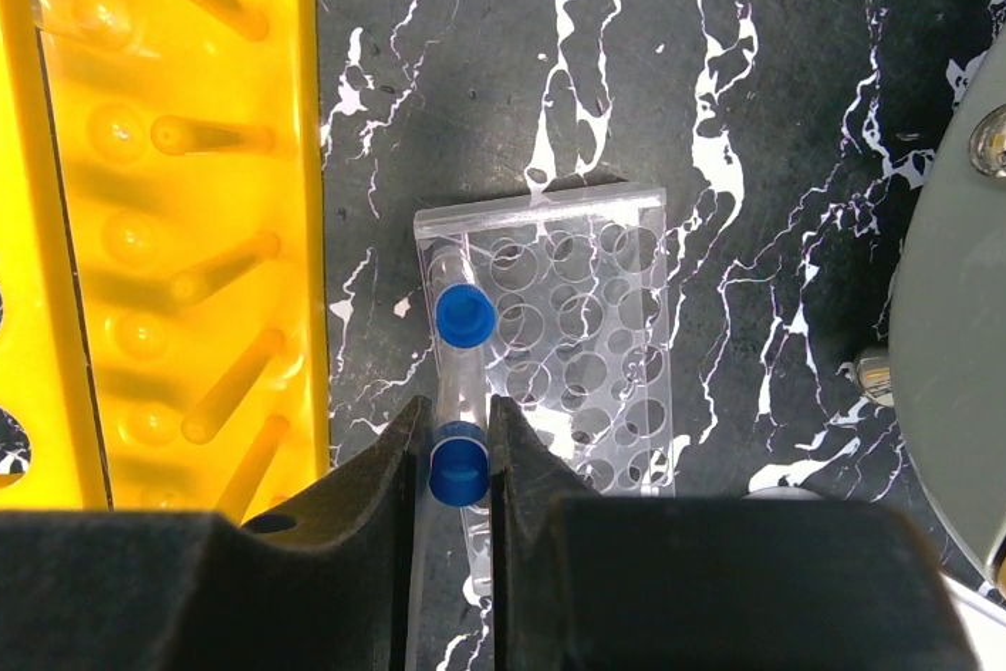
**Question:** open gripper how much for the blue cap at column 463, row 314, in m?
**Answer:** 0.013 meters

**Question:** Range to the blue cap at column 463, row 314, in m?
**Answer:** 0.135 meters

